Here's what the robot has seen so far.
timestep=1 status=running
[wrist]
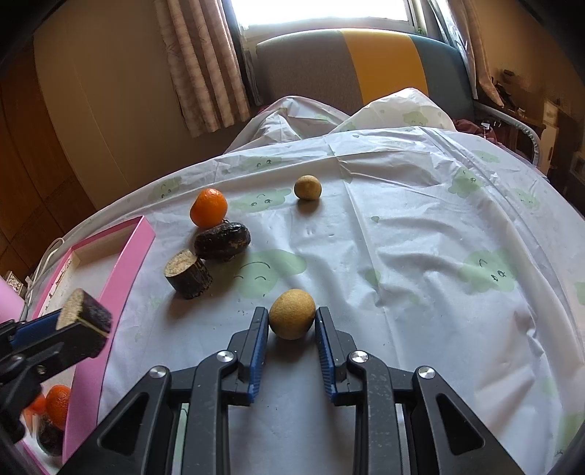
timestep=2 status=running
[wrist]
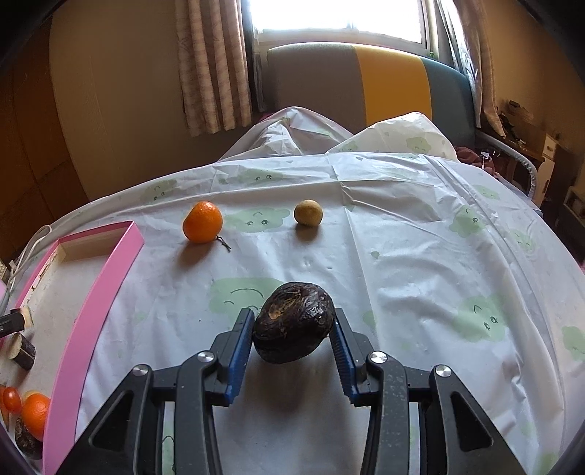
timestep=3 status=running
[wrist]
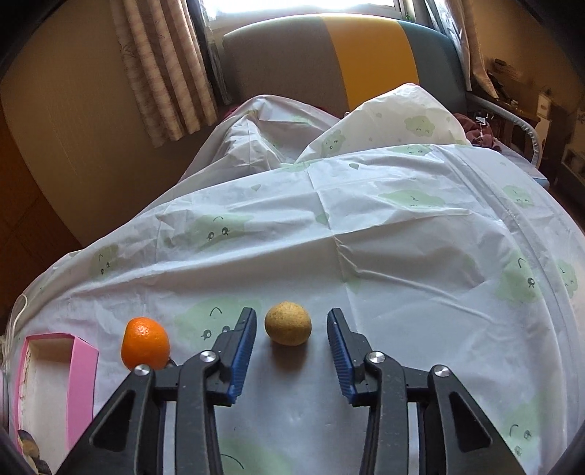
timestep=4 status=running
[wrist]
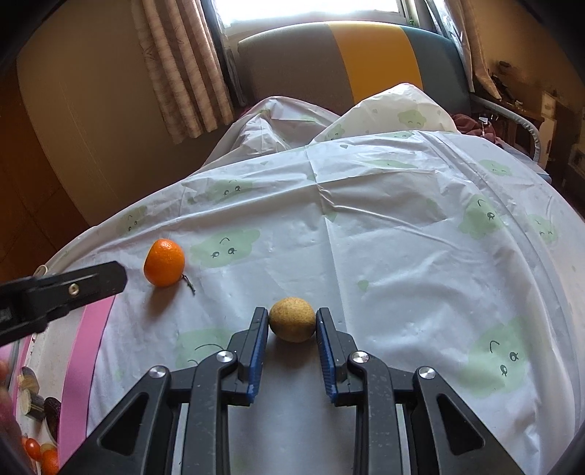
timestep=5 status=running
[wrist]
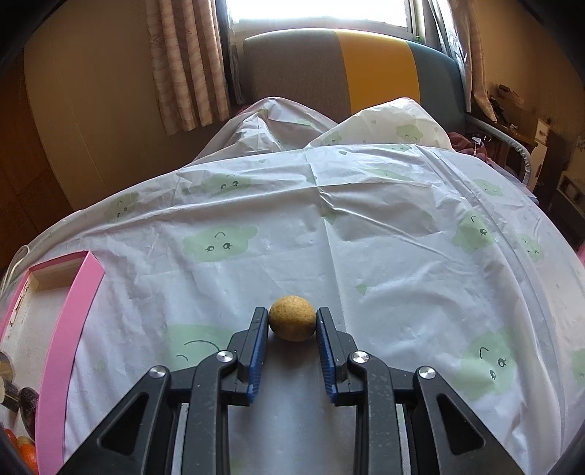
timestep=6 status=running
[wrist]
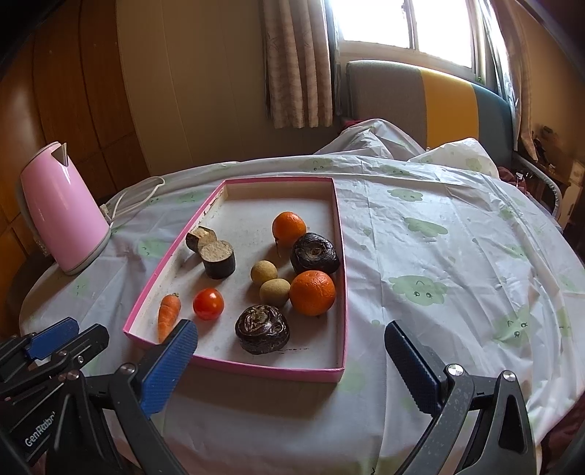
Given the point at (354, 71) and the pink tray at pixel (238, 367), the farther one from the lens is the point at (354, 71).
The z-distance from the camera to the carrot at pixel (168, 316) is 181 mm.
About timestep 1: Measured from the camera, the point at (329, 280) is 144 mm away.
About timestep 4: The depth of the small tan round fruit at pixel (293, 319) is 111 mm.
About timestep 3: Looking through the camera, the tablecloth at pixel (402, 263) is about 139 mm away.
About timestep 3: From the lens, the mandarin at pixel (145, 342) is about 110 mm away.
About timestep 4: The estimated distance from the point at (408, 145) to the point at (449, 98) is 986 mm.
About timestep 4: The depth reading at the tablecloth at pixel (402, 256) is 143 mm.
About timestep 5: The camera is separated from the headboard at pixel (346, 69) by 653 mm.
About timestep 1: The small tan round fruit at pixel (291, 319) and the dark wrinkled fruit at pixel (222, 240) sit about 79 mm from each other.
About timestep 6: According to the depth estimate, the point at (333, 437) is 114 mm from the camera.
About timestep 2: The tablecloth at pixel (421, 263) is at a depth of 162 mm.
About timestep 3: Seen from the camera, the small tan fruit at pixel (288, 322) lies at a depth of 114 mm.
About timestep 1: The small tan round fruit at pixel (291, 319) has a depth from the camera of 110 mm.
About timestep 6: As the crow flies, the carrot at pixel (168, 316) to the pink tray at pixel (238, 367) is 89 mm.
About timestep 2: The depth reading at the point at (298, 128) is 608 mm.
